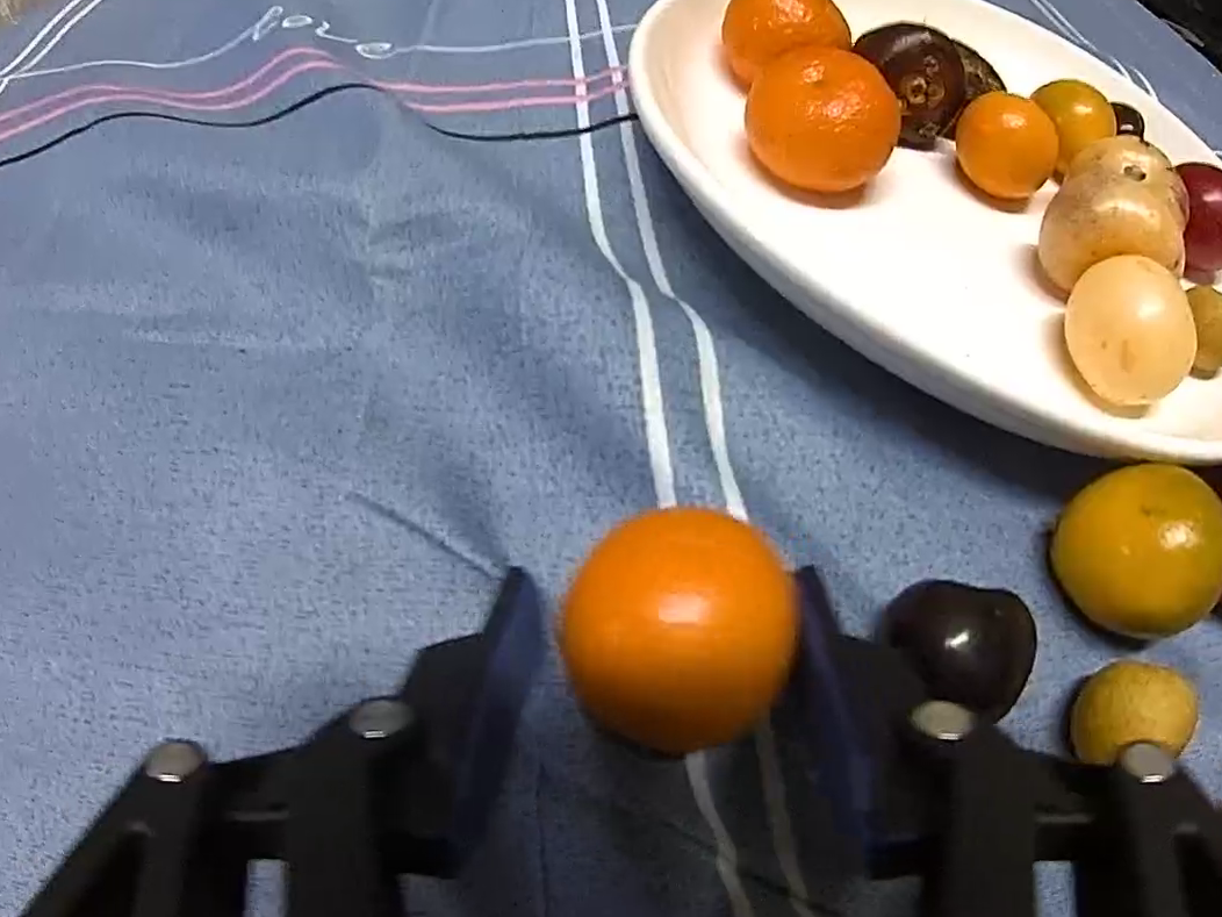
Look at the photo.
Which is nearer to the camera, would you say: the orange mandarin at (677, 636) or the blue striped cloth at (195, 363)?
The orange mandarin.

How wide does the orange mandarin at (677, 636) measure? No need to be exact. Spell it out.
Four centimetres.

